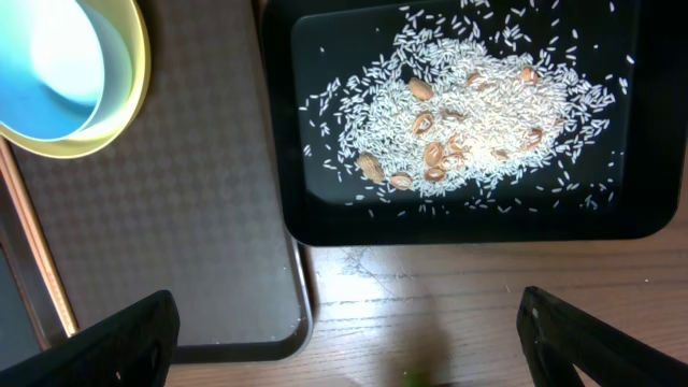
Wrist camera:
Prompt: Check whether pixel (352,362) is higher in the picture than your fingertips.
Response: no

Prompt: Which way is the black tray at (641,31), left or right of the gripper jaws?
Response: right

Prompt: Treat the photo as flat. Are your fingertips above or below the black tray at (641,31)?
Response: below

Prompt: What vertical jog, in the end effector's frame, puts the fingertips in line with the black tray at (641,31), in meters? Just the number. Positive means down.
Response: -0.072

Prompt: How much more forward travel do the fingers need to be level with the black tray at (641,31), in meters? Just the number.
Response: 0.195

